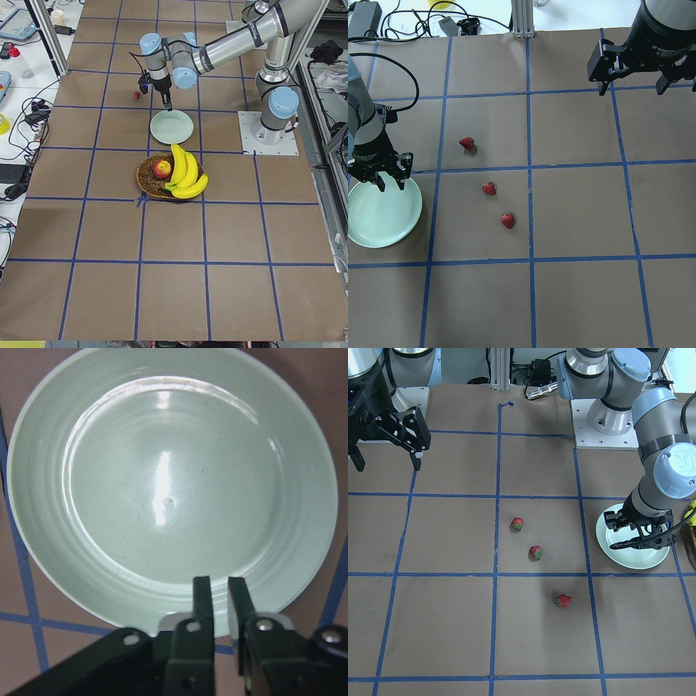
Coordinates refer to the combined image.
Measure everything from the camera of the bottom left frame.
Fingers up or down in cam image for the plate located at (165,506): up
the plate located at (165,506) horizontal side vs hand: left
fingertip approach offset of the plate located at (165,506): 8.2 cm
